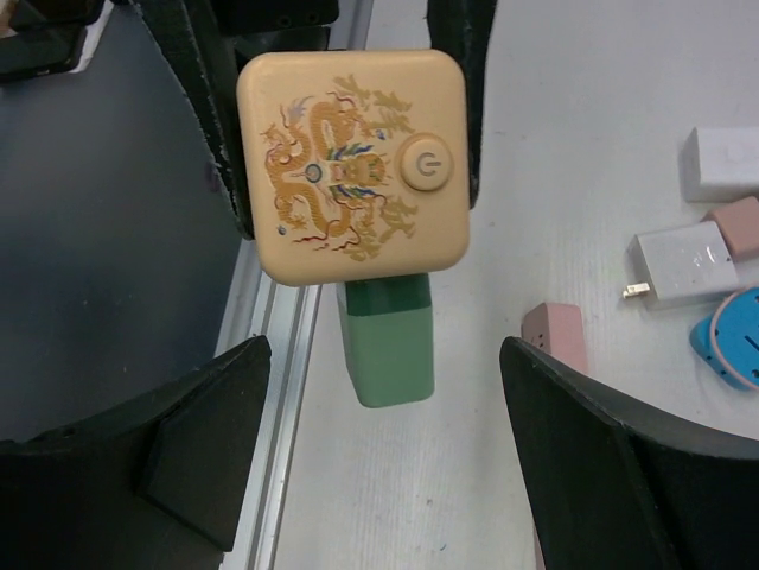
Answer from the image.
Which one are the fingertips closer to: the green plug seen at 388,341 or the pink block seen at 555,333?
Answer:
The green plug.
